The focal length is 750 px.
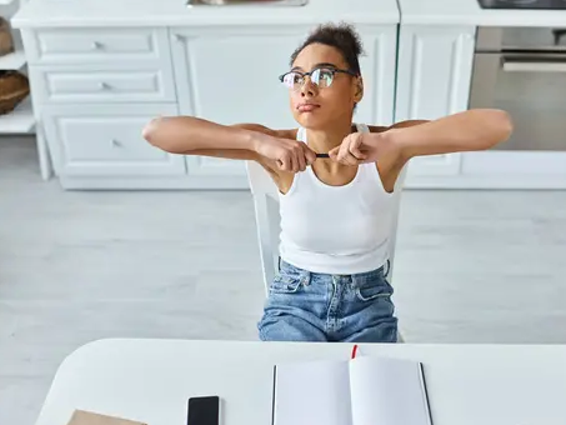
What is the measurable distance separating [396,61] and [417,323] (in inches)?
39.1

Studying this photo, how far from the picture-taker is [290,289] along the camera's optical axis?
1683mm

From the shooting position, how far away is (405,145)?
1553 millimetres

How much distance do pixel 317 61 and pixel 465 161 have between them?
1657 mm

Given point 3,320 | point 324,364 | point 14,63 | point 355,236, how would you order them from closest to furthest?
point 324,364 → point 355,236 → point 3,320 → point 14,63

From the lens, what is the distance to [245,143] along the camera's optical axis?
1.57m

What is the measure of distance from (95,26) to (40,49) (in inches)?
10.1

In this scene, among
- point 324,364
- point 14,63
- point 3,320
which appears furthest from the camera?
point 14,63

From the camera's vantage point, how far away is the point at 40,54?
2.91 m

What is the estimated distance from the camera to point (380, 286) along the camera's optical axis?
170 centimetres

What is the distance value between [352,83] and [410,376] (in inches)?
24.3

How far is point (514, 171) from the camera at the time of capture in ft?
10.1

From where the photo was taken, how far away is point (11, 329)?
2.54 meters

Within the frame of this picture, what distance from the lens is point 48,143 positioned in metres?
3.18

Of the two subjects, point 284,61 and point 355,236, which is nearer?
point 355,236

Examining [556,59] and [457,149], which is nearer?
[457,149]

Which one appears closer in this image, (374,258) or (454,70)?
(374,258)

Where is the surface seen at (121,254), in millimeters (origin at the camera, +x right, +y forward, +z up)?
(-609, 2869, -158)

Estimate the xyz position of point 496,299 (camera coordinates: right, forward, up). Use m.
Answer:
(0.75, 2.58, -0.30)

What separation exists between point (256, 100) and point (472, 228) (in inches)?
39.0

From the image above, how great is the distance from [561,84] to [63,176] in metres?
2.06

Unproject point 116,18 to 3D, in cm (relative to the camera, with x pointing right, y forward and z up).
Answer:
(-61, 277, 71)

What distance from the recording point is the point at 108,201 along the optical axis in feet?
10.4
